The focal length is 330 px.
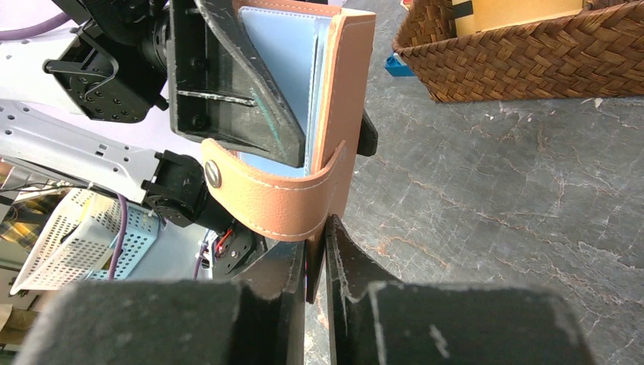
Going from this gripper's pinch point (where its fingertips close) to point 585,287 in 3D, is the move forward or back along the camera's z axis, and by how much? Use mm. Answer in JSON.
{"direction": "forward", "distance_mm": 41}

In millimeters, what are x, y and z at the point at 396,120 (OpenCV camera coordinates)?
(87, -72, 373)

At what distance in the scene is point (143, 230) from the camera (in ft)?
2.542

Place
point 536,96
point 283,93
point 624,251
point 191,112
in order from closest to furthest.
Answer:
point 283,93 < point 191,112 < point 624,251 < point 536,96

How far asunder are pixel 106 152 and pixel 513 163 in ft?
1.481

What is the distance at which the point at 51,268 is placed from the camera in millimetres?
716

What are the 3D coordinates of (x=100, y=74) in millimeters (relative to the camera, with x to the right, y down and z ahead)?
(-172, -85, 255)

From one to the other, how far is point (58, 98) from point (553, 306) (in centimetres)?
36.3

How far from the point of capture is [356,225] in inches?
13.57

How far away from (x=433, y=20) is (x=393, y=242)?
0.733 ft

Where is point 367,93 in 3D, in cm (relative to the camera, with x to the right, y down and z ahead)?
(6.3, -11.9, 43.7)

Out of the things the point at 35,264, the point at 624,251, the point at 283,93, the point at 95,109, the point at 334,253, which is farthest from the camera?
the point at 35,264

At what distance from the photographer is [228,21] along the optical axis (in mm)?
120

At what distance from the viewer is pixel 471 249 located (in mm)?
248

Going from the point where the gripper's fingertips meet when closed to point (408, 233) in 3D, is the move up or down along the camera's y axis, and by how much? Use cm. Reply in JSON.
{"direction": "down", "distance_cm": 2.8}

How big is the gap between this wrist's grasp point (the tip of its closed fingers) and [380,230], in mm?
182

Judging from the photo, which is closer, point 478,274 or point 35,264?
point 478,274

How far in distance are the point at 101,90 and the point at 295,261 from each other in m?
0.258

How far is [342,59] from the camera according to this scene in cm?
10.5

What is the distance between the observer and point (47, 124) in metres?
0.385

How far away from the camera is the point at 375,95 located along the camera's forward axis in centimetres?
42.2

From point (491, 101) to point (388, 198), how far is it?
128mm

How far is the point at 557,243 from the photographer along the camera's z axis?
20.9cm

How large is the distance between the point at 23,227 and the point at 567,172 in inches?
57.92

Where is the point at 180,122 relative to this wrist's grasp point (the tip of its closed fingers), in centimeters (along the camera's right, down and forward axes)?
(-6.7, -4.7, 1.2)

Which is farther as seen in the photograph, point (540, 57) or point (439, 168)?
point (439, 168)

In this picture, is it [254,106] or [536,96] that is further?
[536,96]
